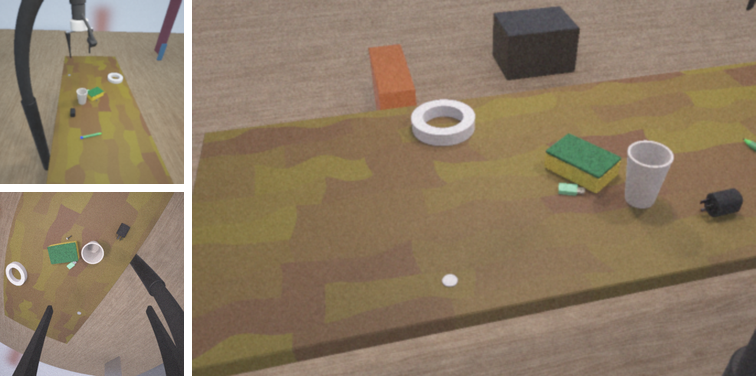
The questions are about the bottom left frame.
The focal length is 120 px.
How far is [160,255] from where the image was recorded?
1.24 m

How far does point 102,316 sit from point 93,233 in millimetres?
1574

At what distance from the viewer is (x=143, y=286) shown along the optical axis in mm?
1472

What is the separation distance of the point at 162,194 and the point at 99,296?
50.9 centimetres

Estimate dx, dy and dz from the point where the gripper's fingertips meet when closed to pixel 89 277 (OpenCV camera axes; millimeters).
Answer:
(-20, -54, 356)

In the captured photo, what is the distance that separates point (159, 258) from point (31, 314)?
1461mm

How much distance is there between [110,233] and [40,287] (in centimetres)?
38.9

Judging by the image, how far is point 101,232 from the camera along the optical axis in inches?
14.93

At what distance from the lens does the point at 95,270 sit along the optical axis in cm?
45.7

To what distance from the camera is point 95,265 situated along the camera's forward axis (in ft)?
1.46

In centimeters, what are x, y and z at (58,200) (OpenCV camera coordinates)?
(-11.5, -29.0, 32.0)

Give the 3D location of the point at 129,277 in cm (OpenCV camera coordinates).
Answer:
(47.9, -8.5, 141.1)

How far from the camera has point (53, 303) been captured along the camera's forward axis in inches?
21.96

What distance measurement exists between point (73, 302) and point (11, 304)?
411 mm

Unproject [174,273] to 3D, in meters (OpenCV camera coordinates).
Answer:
(1.170, -0.143, 1.344)

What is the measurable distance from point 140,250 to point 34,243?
1.16 metres

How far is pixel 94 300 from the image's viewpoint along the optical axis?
536mm

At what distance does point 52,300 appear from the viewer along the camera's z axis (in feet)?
1.80

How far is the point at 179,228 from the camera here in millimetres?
1025
